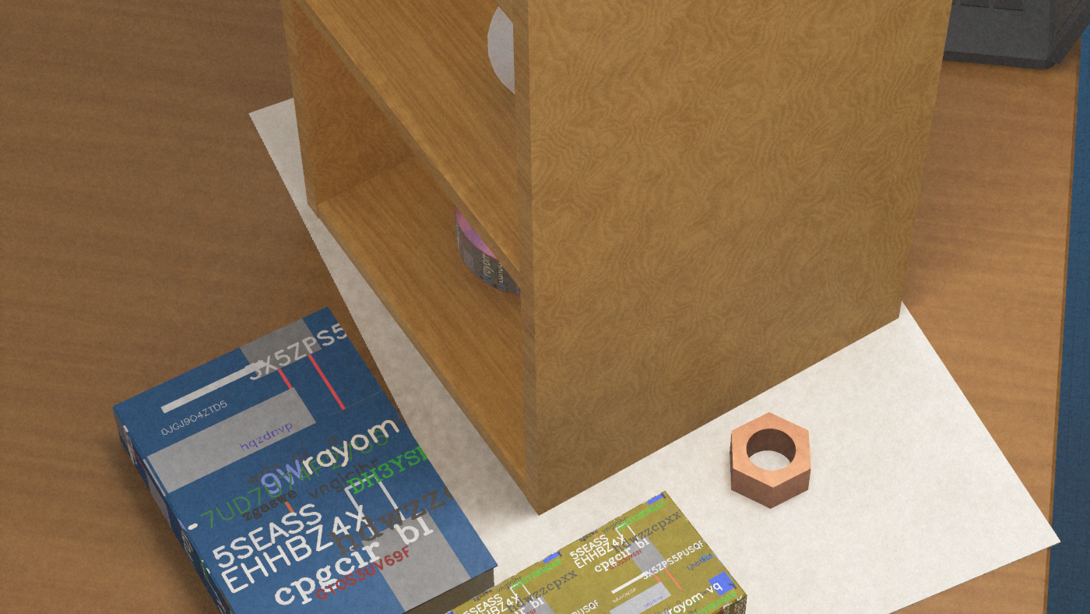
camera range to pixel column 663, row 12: 1.08 m
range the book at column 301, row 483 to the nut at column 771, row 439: 0.24 m
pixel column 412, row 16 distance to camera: 1.28 m
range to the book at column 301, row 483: 1.31 m
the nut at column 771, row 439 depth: 1.35 m
